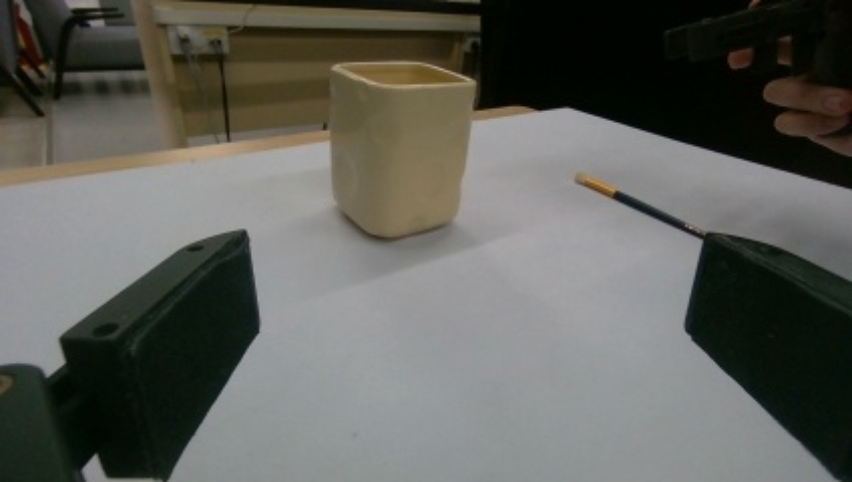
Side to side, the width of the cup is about 101 millimetres.
